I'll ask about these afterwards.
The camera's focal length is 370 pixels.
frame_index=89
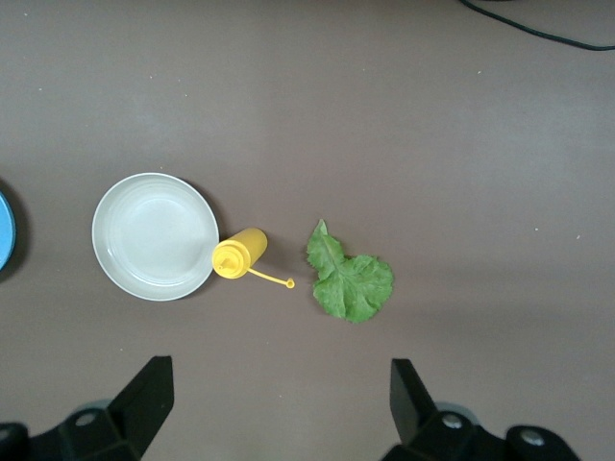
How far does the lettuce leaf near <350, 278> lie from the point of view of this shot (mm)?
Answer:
570 mm
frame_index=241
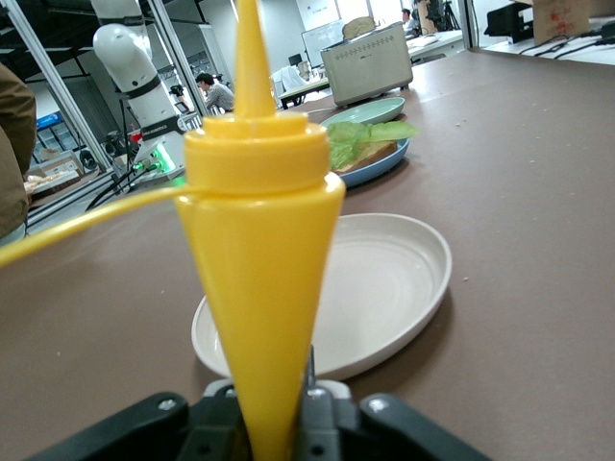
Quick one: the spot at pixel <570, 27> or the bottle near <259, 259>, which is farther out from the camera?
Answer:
The spot at pixel <570, 27>
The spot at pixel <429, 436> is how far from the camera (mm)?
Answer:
97 mm
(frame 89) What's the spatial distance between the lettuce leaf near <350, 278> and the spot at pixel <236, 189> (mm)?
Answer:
221 mm
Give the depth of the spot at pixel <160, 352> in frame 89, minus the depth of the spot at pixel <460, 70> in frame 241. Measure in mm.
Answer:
-473 mm
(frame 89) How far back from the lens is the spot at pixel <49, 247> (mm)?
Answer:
600 mm
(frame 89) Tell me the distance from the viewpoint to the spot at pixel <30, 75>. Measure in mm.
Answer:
562 mm
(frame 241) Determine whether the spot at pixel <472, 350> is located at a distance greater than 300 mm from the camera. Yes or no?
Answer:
No
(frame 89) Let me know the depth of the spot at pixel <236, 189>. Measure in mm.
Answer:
574 mm
